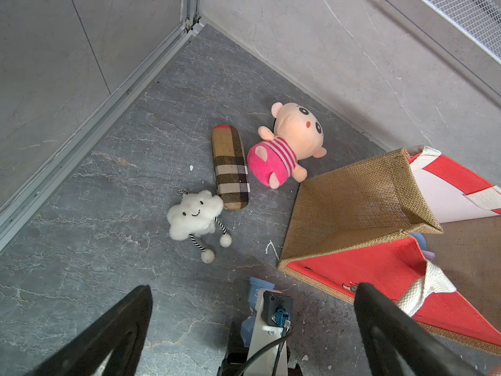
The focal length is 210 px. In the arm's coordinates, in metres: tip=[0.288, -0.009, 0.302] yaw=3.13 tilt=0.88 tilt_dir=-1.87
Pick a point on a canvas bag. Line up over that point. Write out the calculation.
Canvas bag: at (361, 206)
Going straight down, the gripper lands at: (195, 275)
Offset right in the picture ≈ 0.218 m
Offset up in the picture ≈ 0.090 m
Picture right, in the arm's axes = (cos(yaw), sin(yaw)) = (cos(3.13), sin(3.13)) = (-1.000, 0.012)
Picture up, in the arm's axes = (-sin(yaw), cos(yaw)) = (-0.012, -1.000)
Move = offset right × picture right + offset up × picture up = 0.218 × (-1.000, 0.012) + 0.090 × (-0.012, -1.000) = (-0.219, -0.087) m
Target = tip + move = (0.288, -0.009) + (-0.219, -0.087) = (0.069, -0.096) m
Distance to move = √((-0.219)² + (-0.087)²) = 0.236 m
Already lined up (within 0.02 m)? 0.236 ≥ 0.02, so no
